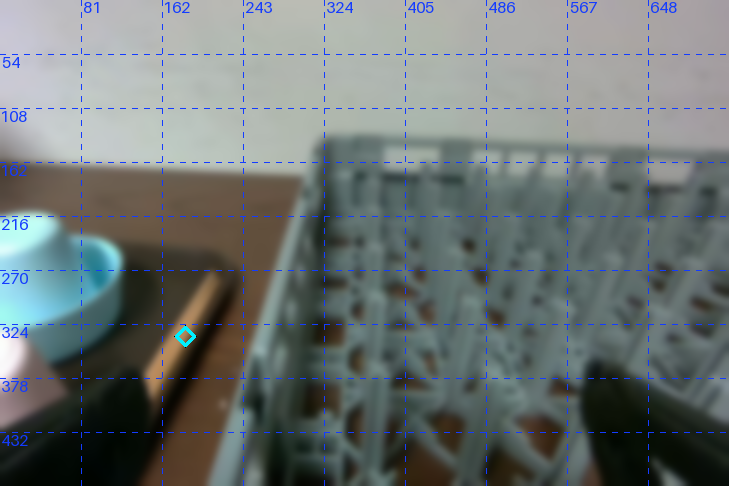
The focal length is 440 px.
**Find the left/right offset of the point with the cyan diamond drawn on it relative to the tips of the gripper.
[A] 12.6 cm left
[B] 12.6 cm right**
A

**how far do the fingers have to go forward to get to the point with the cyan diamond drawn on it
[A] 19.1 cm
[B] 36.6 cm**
A

